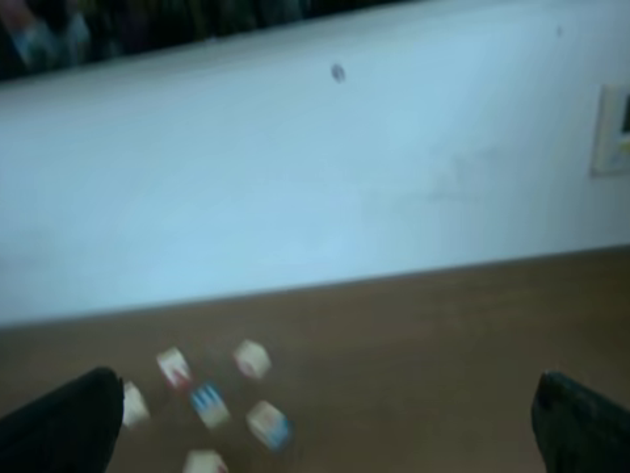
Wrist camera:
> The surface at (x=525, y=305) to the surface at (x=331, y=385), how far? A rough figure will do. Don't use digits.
thirty centimetres
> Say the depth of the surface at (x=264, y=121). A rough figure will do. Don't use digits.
sixty centimetres
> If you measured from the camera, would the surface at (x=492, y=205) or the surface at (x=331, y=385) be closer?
the surface at (x=331, y=385)
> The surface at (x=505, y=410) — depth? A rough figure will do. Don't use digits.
forty-seven centimetres
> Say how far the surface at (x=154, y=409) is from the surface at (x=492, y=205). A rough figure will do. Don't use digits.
fifty-seven centimetres
